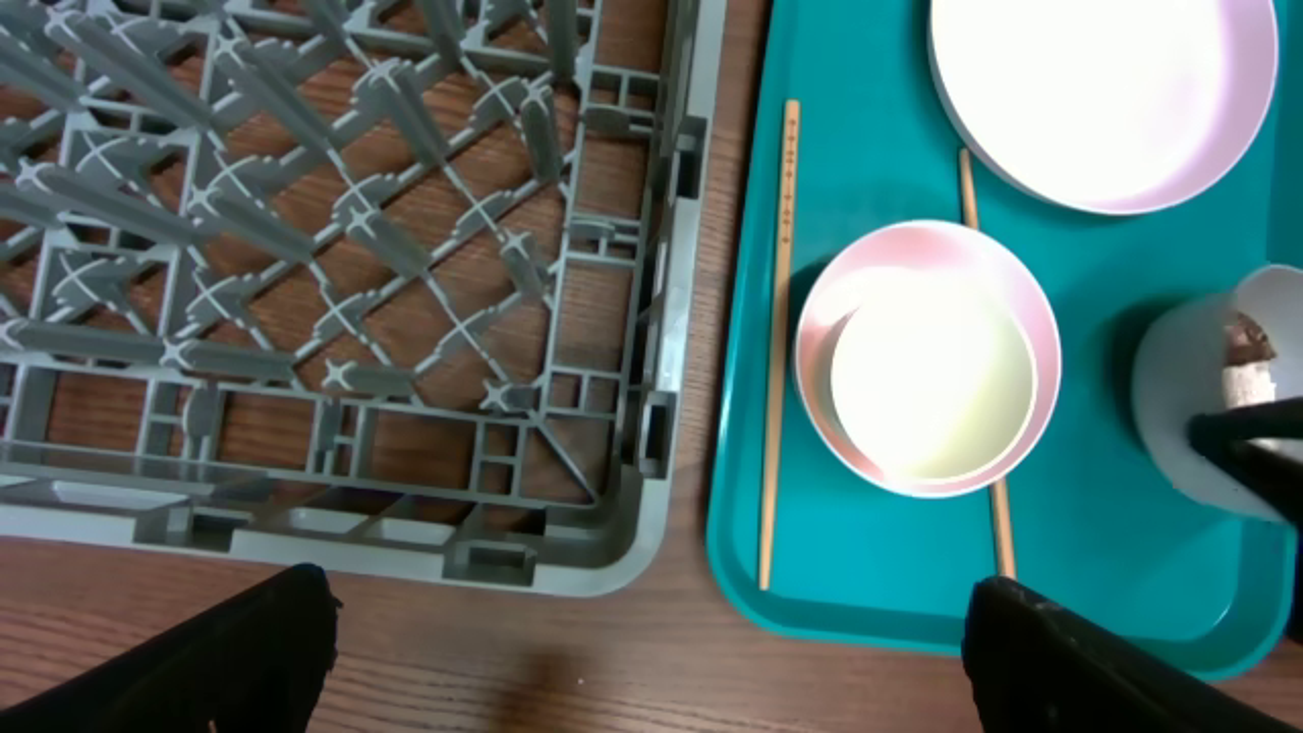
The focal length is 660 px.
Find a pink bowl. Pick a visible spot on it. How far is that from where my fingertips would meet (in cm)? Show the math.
Where the fingertips would meet: pixel (647, 603), depth: about 9.5 cm
Pink bowl: pixel (921, 245), depth: about 28.8 cm
Forward = object depth - fingertip depth = 28.8 - 9.5 = 19.3 cm
Right of the fingertips: about 11.7 cm
Down from the fingertips: about -8.8 cm
Total distance = sqrt(forward^2 + right^2 + down^2) = sqrt(19.3^2 + 11.7^2 + (-8.8)^2) = 24.2 cm
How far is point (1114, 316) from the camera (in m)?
0.34
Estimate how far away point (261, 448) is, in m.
0.30
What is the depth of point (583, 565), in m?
0.23
